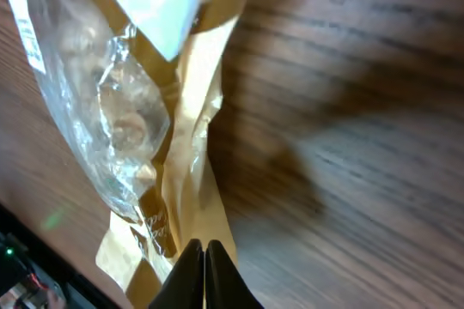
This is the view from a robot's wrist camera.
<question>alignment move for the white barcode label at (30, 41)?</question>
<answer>Lining the jaws up with the white barcode label at (30, 41) requires a translation of 7.5 centimeters to the left and 6.6 centimeters up.</answer>
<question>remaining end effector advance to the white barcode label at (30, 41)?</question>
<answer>Counting only the direction the gripper points, the white barcode label at (30, 41) is ahead of the jaw tips by 5.7 centimeters.</answer>
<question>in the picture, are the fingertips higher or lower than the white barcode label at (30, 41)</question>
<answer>In the picture, the fingertips appear lower than the white barcode label at (30, 41).</answer>
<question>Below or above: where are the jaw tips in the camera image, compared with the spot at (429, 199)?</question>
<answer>In the camera image, the jaw tips are below the spot at (429, 199).</answer>
